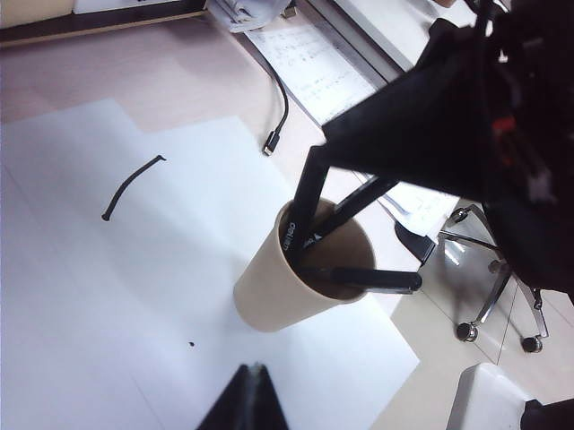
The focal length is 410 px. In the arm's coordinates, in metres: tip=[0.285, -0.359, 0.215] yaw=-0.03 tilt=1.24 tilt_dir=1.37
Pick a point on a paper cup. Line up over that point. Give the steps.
Paper cup: at (296, 287)
Spot straight below the gripper: below the picture
Gap right in the picture ≈ 0.059 m
Gap up in the picture ≈ 0.089 m
Picture right, in the arm's axes = (cos(yaw), sin(yaw)) = (cos(-0.03), sin(-0.03)) = (1.000, -0.030)
Picture up, in the arm's axes = (-sin(yaw), cos(yaw)) = (0.030, 1.000)
Move = gap right × picture right + gap up × picture up = 0.059 × (1.000, -0.030) + 0.089 × (0.030, 1.000) = (0.062, 0.087) m
Target = tip + move = (0.285, -0.359) + (0.062, 0.087) = (0.347, -0.272) m
Distance to move = √(0.062² + 0.087²) = 0.107 m
Lined up already (within 0.02 m)? 0.107 ≥ 0.02, so no
